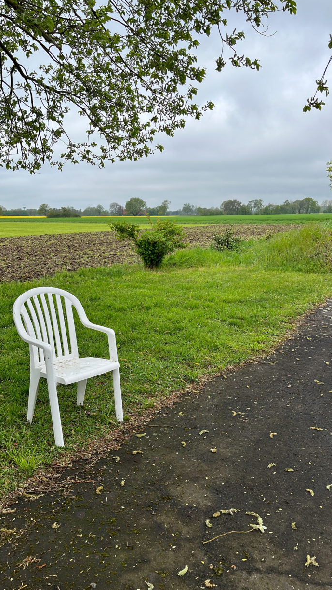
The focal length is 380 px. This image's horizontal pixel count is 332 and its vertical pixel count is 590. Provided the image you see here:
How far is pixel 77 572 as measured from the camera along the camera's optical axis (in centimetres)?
214

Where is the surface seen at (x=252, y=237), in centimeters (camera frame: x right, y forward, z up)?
(508, 2215, 339)

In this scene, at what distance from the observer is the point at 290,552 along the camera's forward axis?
2258 millimetres

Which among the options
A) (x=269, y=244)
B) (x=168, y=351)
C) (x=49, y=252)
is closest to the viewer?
(x=168, y=351)

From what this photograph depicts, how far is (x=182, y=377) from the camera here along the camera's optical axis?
4901mm

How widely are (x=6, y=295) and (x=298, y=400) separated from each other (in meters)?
6.82

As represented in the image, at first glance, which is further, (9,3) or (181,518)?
(9,3)

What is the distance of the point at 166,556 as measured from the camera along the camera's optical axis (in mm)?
2223

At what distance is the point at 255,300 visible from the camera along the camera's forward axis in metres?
8.52

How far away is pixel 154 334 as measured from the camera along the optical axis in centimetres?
626

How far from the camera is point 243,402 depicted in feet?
14.1

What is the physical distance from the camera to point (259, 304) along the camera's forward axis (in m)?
8.23

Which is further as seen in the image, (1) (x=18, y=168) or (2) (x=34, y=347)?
(1) (x=18, y=168)

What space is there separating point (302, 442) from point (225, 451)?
2.48ft

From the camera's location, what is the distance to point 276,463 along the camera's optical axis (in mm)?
3143

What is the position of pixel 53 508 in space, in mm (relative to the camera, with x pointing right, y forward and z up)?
(-798, 2673, -1520)

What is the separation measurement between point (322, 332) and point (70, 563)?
578 cm

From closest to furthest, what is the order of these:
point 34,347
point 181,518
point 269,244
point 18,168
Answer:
point 181,518
point 34,347
point 18,168
point 269,244

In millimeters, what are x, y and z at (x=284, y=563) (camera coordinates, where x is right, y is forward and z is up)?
(684, 2178, -1556)

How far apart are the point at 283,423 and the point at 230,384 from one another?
105cm

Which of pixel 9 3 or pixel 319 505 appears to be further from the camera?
pixel 9 3

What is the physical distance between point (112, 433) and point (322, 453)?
1.93m

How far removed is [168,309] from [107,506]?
5.13m
